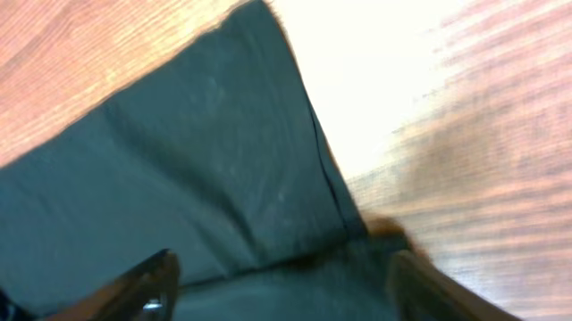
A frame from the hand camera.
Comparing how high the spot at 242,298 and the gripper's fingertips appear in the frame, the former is lower.
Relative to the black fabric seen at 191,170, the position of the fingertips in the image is lower.
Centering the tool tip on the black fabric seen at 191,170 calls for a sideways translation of 2.6 inches to the left.
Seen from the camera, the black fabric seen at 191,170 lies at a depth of 8.2 inches.
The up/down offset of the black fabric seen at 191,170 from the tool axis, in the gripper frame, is 0.9 inches down.
